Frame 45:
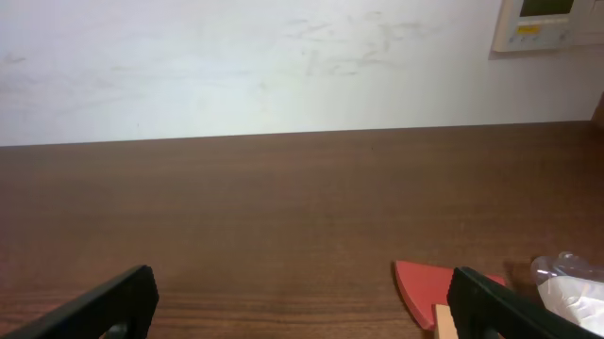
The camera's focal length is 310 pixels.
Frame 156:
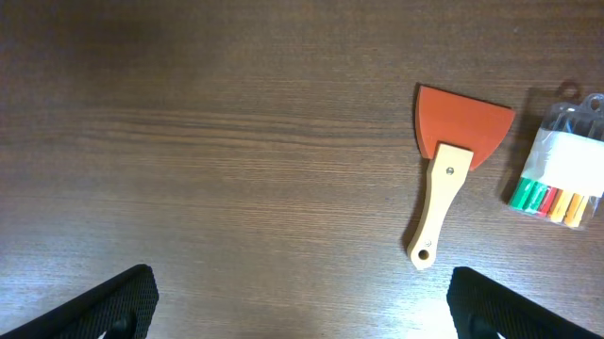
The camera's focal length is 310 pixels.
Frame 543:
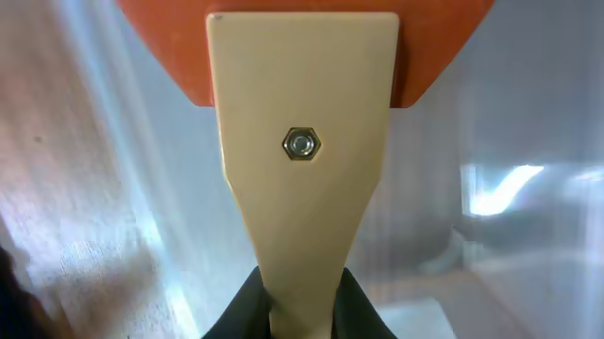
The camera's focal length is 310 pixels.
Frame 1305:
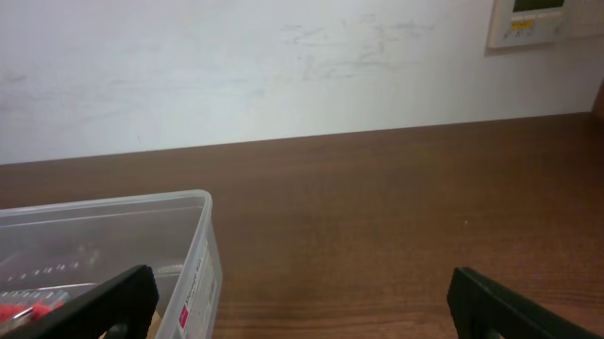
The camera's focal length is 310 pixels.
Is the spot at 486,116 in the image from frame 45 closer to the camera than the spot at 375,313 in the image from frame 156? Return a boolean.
false

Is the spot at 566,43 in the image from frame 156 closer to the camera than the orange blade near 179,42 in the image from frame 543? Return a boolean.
false

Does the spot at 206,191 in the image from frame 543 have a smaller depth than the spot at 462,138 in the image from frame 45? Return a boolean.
true

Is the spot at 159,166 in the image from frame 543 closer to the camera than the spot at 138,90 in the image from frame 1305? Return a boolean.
true

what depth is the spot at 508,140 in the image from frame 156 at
~31.4 centimeters

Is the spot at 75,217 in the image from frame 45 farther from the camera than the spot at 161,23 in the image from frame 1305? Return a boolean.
false

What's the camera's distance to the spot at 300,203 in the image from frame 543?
~6.9 centimeters

